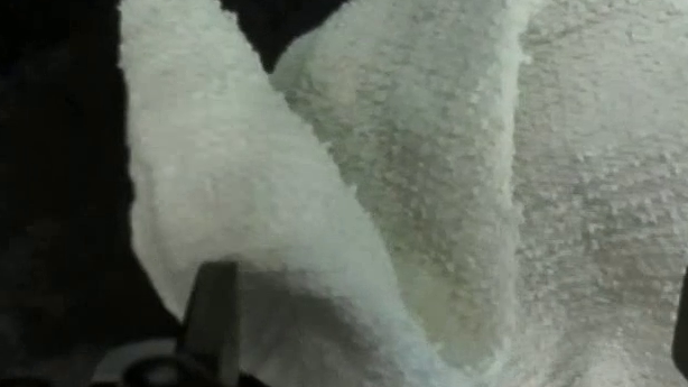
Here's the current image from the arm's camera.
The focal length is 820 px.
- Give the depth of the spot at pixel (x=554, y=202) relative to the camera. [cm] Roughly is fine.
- Around 19cm.
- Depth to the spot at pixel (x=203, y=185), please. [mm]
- Around 158mm.
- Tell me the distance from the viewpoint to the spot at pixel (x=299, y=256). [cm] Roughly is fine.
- Around 15cm.
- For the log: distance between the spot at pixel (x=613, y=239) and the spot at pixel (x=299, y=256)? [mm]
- Around 76mm.
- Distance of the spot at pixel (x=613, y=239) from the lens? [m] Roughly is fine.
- Around 0.19m.
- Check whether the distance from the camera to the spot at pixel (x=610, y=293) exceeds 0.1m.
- Yes.
